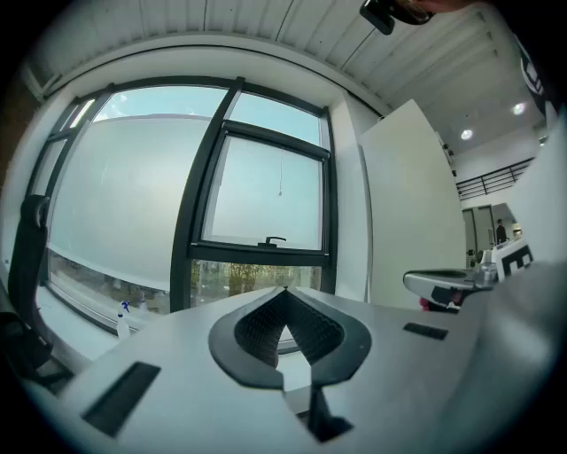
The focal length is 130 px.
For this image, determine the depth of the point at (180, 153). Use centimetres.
Maybe 68.4 centimetres.

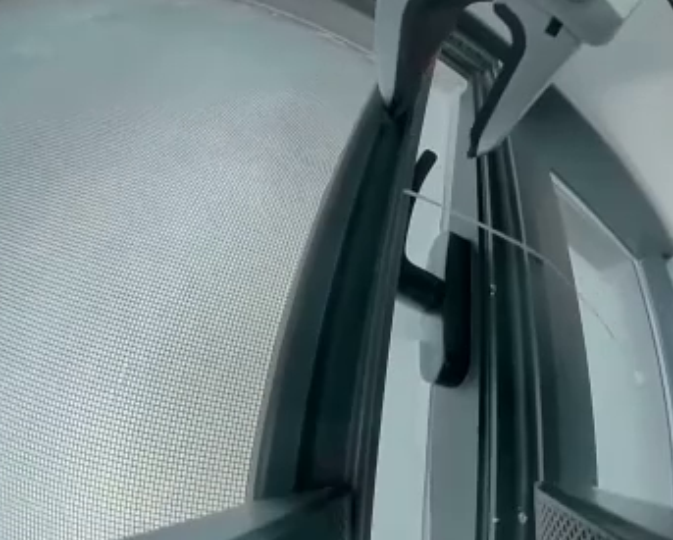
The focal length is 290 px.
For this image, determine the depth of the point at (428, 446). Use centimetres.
Maybe 16.2 centimetres.

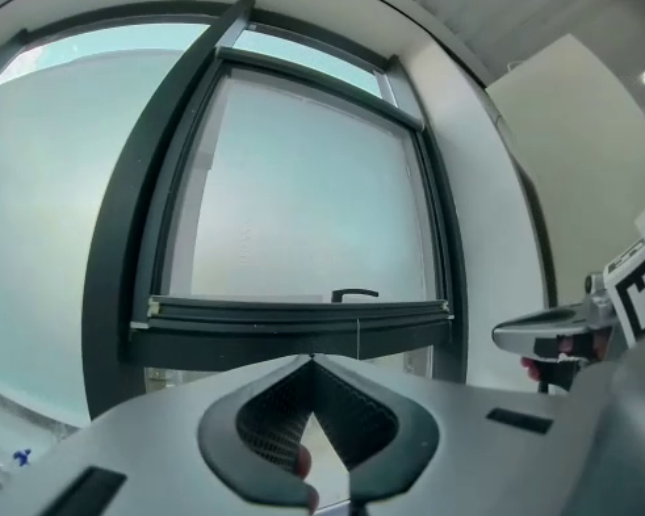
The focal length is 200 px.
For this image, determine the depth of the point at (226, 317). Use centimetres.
Maybe 33.1 centimetres.

